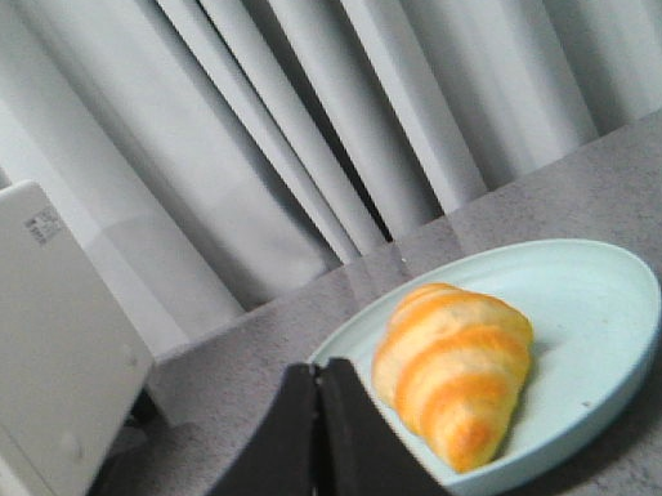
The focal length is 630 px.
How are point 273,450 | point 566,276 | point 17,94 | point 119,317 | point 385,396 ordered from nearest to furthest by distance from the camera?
point 273,450
point 385,396
point 566,276
point 119,317
point 17,94

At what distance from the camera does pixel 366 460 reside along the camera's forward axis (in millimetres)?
80

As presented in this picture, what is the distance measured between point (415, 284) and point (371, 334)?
4.5cm

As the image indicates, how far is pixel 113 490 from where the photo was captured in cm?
42.7

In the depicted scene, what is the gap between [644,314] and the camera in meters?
0.289

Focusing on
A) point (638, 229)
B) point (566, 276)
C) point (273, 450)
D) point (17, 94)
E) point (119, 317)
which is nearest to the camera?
point (273, 450)

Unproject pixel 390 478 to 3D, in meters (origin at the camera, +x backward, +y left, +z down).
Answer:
(-0.076, -0.007, 0.027)

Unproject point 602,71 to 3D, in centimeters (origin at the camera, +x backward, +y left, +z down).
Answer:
(-58.5, -25.0, -16.3)

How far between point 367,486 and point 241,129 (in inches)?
21.69

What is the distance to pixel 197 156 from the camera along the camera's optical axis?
616 mm

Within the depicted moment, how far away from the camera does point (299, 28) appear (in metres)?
0.558

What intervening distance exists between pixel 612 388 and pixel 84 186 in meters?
0.496

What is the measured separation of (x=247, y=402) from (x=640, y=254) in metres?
0.269

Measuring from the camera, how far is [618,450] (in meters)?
0.243

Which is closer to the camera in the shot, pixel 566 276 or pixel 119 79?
pixel 566 276

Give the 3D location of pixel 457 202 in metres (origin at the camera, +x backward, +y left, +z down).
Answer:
(-0.597, -0.120, -0.043)

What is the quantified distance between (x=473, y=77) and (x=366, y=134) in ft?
0.366

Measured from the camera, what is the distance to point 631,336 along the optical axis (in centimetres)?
29.1

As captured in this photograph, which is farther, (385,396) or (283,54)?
(283,54)

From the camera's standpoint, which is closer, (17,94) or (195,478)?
(195,478)

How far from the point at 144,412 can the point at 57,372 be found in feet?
0.398

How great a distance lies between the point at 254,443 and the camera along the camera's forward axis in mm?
84

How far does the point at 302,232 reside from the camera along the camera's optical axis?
63.0 cm
